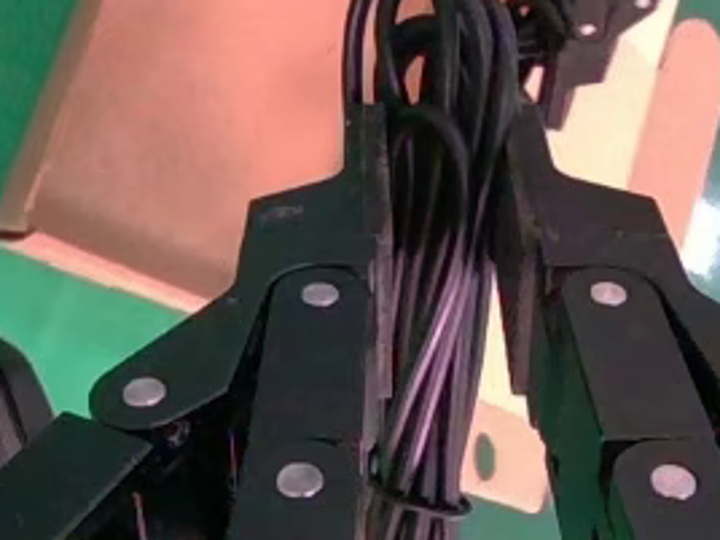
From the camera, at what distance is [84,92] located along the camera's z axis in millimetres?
493

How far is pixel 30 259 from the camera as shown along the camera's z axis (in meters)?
0.49

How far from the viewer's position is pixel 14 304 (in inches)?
19.40

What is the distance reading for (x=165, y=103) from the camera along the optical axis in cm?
51.5

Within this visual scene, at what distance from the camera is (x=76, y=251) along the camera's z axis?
0.47m

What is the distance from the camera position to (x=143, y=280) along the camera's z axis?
0.48 m

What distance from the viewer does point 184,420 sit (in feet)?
0.33

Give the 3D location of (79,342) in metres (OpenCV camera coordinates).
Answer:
(-0.120, 0.030, 0.510)

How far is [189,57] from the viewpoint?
518 mm

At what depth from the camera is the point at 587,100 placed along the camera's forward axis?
2.145 feet
